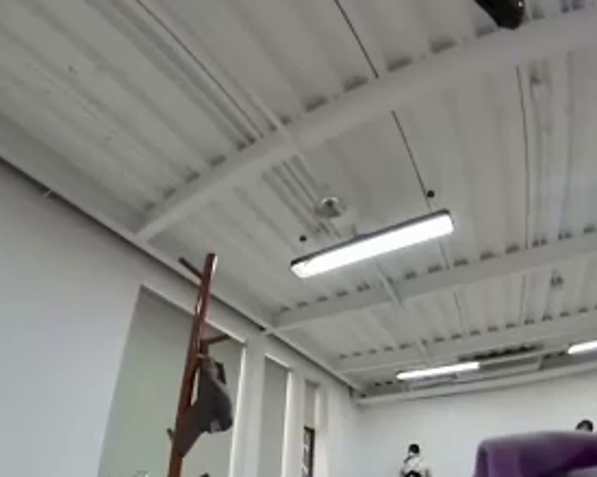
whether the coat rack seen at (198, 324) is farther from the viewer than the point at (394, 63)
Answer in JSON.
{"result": false}
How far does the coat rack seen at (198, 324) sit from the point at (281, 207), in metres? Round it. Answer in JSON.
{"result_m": 1.63}
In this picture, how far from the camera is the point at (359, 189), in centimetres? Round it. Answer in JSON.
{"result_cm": 226}
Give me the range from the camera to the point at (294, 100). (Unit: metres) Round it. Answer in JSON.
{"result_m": 1.81}
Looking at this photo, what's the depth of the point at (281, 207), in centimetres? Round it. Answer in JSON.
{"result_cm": 239}
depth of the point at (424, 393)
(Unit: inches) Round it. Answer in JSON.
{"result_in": 172}
